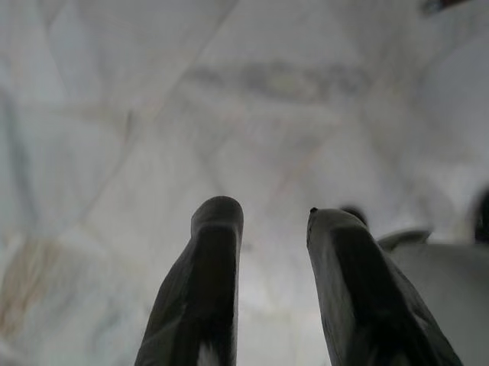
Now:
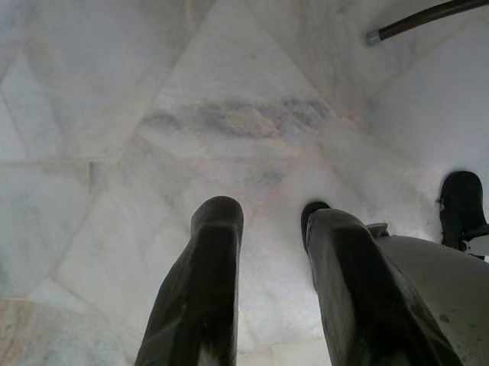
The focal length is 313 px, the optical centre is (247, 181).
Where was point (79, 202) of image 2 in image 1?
[114, 151]
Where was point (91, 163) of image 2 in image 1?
[129, 113]
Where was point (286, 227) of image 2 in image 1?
[317, 195]
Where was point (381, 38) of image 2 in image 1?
[441, 7]
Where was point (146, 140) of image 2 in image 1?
[186, 95]
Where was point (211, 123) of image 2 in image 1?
[253, 82]
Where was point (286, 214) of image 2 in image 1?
[320, 182]
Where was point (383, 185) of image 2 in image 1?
[423, 162]
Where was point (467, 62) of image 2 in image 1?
out of view
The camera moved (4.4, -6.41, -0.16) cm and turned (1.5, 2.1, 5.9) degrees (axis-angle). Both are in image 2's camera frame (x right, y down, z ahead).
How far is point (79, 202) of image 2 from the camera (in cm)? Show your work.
Same point in image 1: (114, 151)
Lens distortion: small
Corrected for the turn = (114, 151) rotated by (-1.5, -2.1, -5.9) degrees = (98, 173)
Disparity in y = 173 - 202 = -29 px
Pixels from centre = 173 - 181 = -8 px
Depth = (focal length · move down - pixels from centre · move ahead) / disparity = (313 · (-6.41) - (-8) · (-0.16)) / (-29) = (-2006.33 - 1.28) / (-29) = -2007.61 / (-29) = 69.2 cm
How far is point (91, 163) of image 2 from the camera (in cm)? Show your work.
Same point in image 1: (129, 113)
Lens distortion: small
Corrected for the turn = (129, 113) rotated by (-1.5, -2.1, -5.9) degrees = (110, 134)
Disparity in y = 134 - 163 = -29 px
Pixels from centre = 134 - 181 = -47 px
Depth = (focal length · move down - pixels from centre · move ahead) / disparity = (313 · (-6.41) - (-47) · (-0.16)) / (-29) = (-2006.33 - 7.52) / (-29) = -2013.85 / (-29) = 69.4 cm
